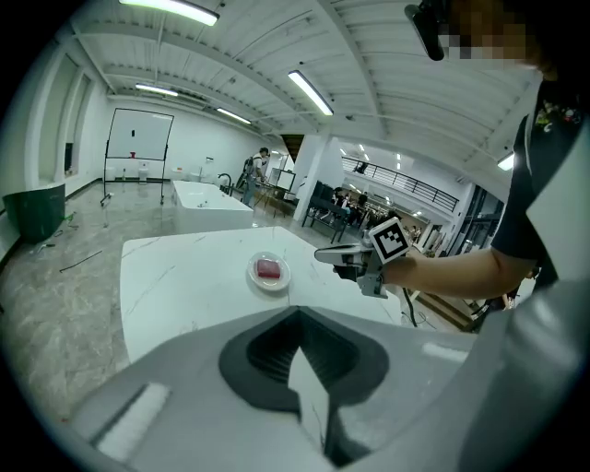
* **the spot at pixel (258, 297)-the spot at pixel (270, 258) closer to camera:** the spot at pixel (258, 297)
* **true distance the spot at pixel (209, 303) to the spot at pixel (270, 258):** 26 centimetres
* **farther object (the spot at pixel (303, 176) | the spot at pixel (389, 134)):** the spot at pixel (303, 176)
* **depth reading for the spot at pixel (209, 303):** 25 centimetres
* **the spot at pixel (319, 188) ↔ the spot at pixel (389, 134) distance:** 251 centimetres
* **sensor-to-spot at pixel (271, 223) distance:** 330 centimetres
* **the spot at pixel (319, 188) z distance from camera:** 434 centimetres
